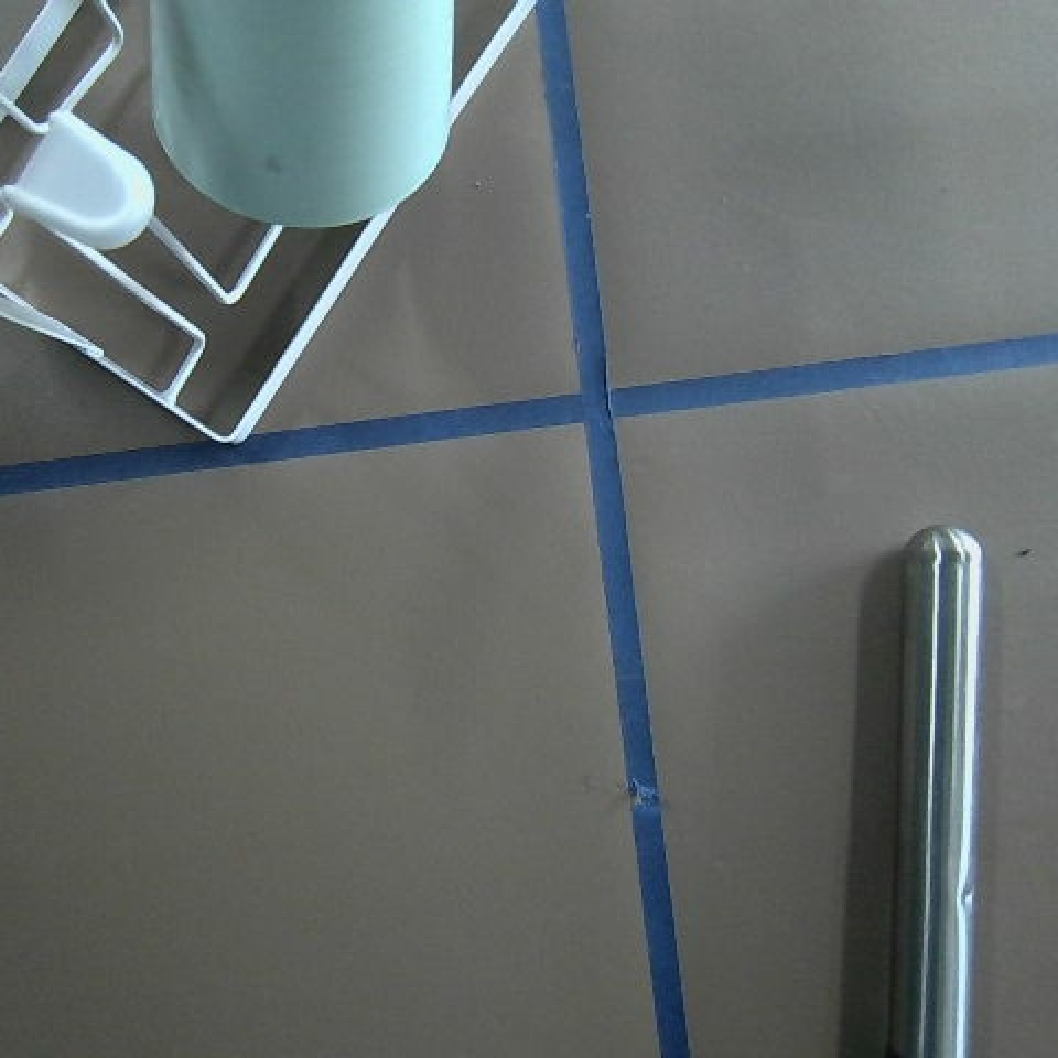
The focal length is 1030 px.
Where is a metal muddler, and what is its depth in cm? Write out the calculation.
Position in the image: (931, 1012)
Edges: (902, 791), (977, 793)
Apparent size = √((977 - 902)² + (793 - 791)²) = 75 px
Physical size ≈ 2.3 cm
Distance from the camera = focal length · physical size / apparent size = 1030 · 2.3 / 75 = 31.6 cm
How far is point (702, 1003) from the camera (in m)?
0.350
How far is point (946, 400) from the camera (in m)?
0.342
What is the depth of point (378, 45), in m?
0.216
